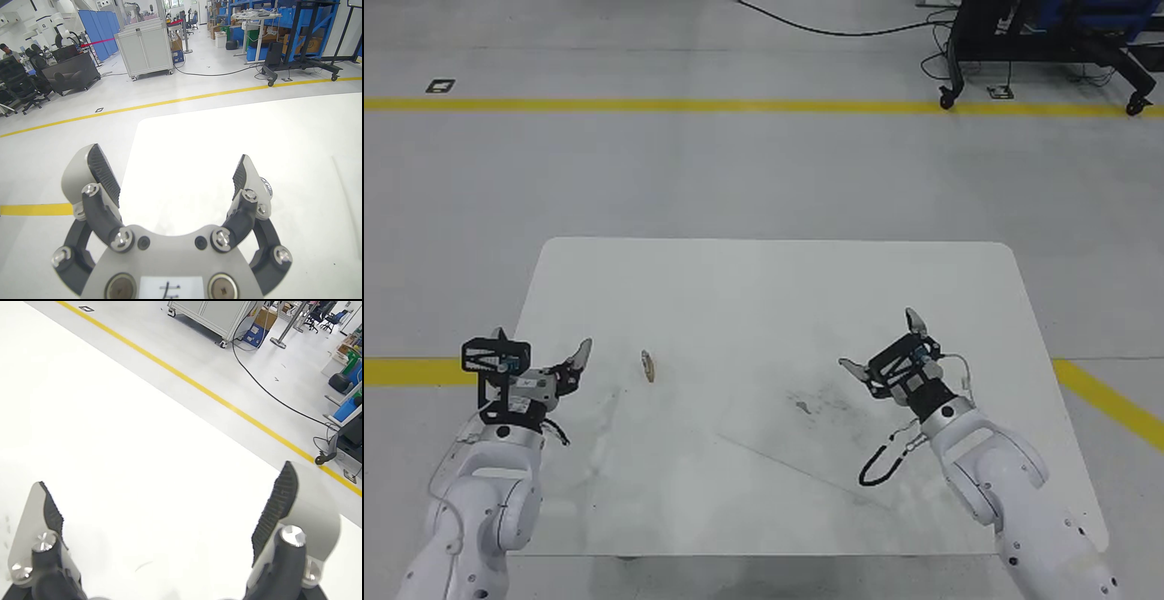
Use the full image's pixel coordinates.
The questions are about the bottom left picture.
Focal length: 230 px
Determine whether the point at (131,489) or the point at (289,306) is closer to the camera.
The point at (131,489)
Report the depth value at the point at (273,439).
1.94 m
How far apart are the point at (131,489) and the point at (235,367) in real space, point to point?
2.66 m
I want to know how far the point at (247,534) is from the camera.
0.32 m
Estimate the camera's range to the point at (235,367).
2.67 m
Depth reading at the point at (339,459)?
2.15 m
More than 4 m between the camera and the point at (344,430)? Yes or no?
No
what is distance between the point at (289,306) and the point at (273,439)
4.32 m
